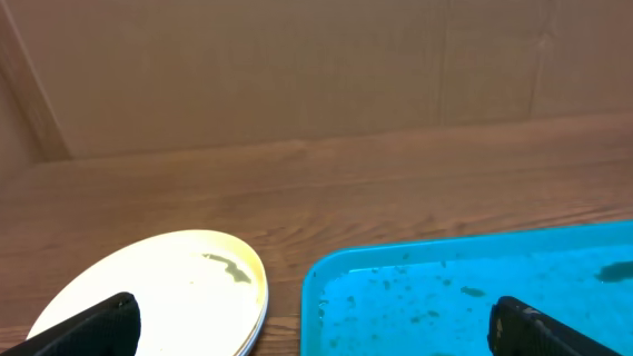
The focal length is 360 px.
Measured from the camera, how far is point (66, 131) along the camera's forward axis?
0.64 metres

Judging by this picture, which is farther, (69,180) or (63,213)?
(69,180)

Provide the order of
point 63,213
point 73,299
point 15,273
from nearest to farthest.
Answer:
point 73,299, point 15,273, point 63,213

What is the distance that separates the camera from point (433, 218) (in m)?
0.40

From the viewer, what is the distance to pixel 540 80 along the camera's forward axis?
1.875 feet

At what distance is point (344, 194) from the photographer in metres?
0.46

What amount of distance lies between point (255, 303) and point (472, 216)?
248mm

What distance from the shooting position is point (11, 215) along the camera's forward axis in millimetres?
504

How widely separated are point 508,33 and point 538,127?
153 mm

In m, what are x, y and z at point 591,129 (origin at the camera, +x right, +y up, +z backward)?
(0.416, 0.073, -0.544)

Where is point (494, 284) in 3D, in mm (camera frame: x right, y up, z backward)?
(151, -90, -303)

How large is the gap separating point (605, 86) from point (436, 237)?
17.51 inches

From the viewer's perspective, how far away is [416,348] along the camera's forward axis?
0.26 meters

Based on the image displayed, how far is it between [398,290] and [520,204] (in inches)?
7.75

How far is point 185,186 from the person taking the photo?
1.708 feet

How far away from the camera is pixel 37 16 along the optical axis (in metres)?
0.55

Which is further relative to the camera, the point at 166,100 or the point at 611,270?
the point at 166,100

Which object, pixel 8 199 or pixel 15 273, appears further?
pixel 8 199

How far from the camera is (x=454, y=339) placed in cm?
26.2

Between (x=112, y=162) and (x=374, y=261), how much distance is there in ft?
1.68

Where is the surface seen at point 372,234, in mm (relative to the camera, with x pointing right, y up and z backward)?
(59, -60, -383)

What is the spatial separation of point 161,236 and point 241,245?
0.285 feet

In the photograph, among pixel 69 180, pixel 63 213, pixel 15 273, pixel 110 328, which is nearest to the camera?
pixel 110 328
